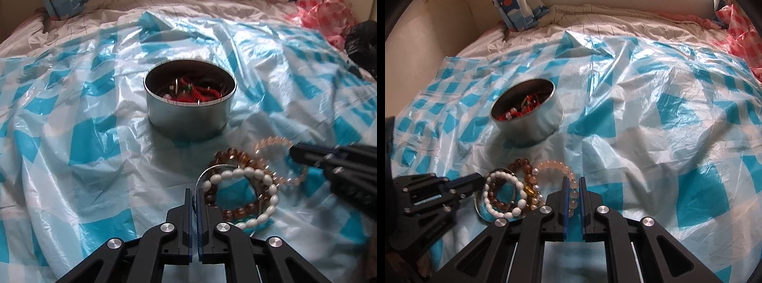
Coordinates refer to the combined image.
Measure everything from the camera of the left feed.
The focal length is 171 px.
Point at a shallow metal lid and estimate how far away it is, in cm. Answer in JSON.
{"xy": [188, 117], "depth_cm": 15.1}
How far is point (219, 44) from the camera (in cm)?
30.9
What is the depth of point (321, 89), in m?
0.22
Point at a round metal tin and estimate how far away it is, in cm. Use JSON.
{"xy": [189, 103], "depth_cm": 14.0}
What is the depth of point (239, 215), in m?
0.13
